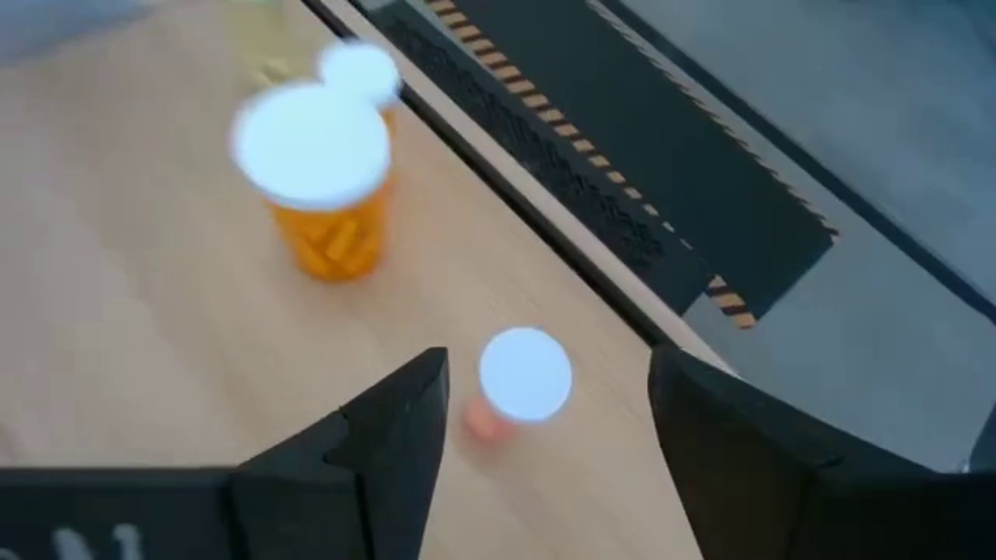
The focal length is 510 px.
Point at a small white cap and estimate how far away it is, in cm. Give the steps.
Location: (358, 69)
Endpoints: (323, 52), (401, 87)
Span in the image = sqrt((401 - 323)^2 + (87 - 52)^2) = 85 px
Real span: about 2.9 cm
Distance = focal length * real span / span in the image = 510 * 2.9 / 85 = 17.4 cm
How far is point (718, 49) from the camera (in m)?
1.758
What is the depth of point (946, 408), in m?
1.288
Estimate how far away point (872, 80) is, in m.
1.835
